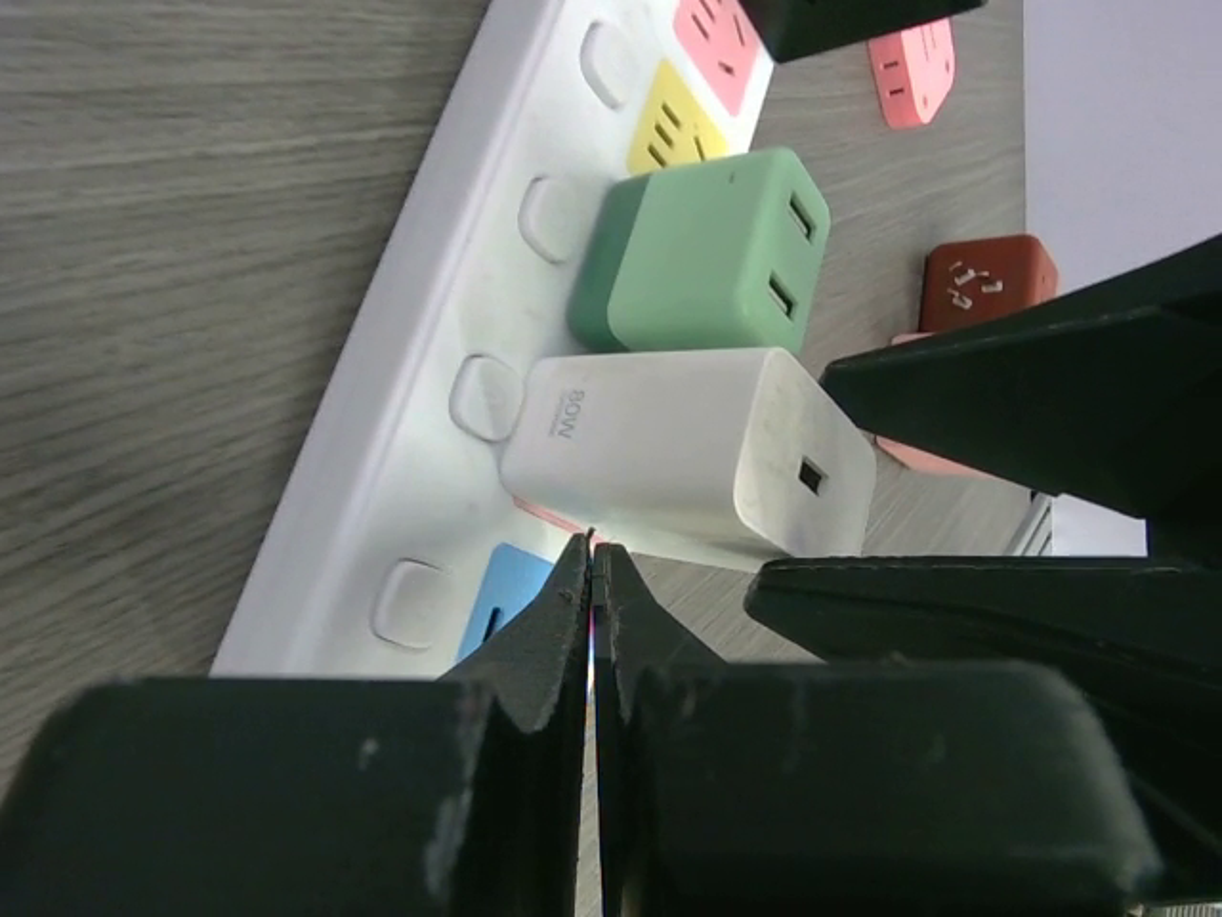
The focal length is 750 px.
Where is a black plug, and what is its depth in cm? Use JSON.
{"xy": [795, 29], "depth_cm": 20.9}
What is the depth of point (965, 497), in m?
0.506
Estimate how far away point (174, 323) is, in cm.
13.3
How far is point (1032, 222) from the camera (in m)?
0.603
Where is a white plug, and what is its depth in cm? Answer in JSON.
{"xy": [701, 457], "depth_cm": 12.3}
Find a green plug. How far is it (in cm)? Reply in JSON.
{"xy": [707, 249], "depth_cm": 14.5}
